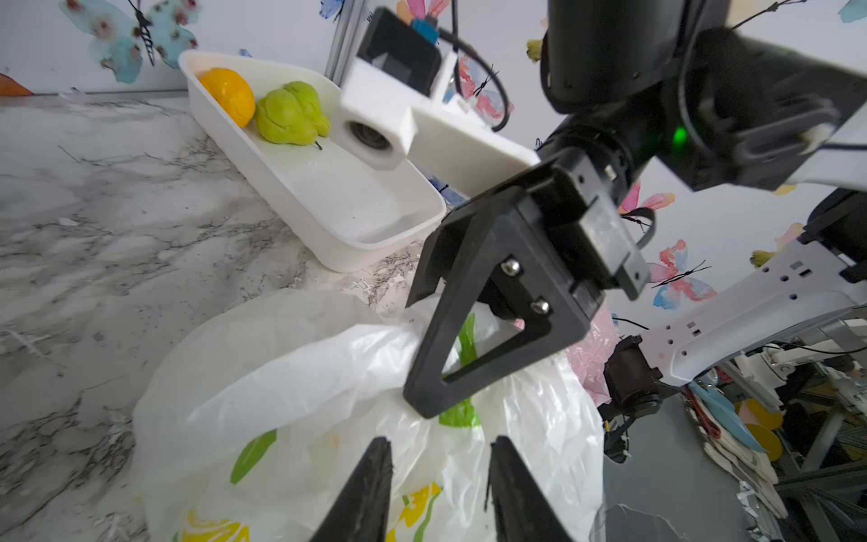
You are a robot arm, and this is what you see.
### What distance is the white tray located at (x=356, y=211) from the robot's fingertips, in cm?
44.1 cm

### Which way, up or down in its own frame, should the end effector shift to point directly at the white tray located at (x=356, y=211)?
down

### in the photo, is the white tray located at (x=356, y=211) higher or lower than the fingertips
higher

